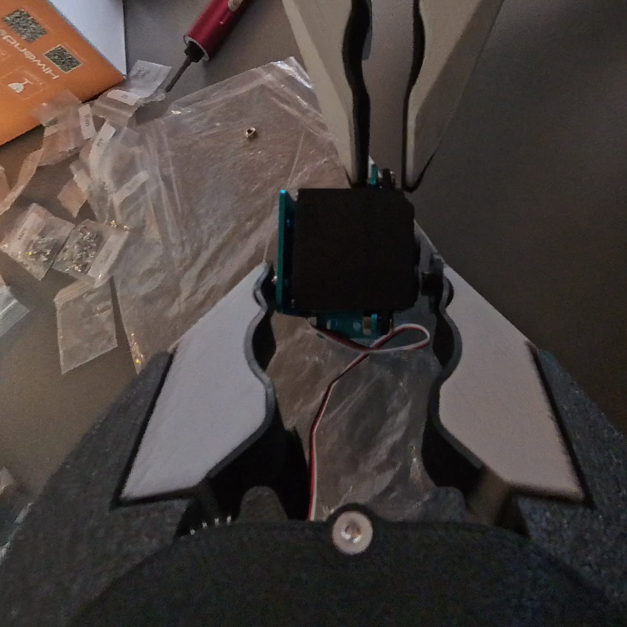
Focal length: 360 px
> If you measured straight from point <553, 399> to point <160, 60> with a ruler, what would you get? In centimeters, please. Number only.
35.7
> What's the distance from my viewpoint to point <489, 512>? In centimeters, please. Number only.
6.4
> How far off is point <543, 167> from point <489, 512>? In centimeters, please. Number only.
16.7
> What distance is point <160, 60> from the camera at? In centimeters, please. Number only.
29.6
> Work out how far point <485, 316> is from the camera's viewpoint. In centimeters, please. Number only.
9.7
